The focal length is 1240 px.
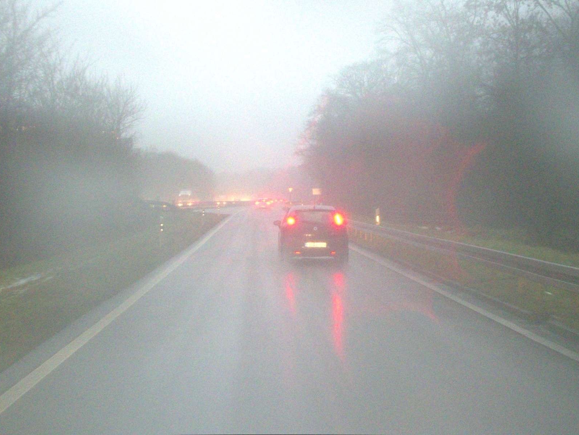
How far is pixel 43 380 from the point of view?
34.7 feet

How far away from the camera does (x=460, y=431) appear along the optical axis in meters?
8.41

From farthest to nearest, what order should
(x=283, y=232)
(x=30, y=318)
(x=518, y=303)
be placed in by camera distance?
(x=283, y=232) → (x=518, y=303) → (x=30, y=318)

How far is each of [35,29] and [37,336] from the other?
86.4 ft

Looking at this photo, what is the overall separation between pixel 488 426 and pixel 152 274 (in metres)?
17.9

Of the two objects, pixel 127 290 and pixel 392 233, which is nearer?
pixel 127 290

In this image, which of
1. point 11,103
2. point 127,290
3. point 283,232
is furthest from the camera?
point 11,103

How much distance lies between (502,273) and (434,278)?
406 centimetres

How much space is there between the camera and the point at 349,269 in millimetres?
29244

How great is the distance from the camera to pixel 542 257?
84.4 feet

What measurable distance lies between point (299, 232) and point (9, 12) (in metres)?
13.4

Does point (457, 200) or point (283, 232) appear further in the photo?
point (457, 200)

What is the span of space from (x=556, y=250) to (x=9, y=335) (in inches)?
685

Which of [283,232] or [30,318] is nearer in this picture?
[30,318]

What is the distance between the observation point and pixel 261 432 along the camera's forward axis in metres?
8.23

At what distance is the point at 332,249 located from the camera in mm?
29132

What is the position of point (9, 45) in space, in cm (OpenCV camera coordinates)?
(-838, -512, 3707)

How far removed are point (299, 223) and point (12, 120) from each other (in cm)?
1701

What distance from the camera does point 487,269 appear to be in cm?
2492

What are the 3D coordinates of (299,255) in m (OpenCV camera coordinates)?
(0.23, 0.89, 29.26)

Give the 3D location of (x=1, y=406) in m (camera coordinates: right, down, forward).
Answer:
(-2.13, 1.39, 9.15)

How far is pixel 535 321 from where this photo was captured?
16382mm

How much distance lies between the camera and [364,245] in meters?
29.2
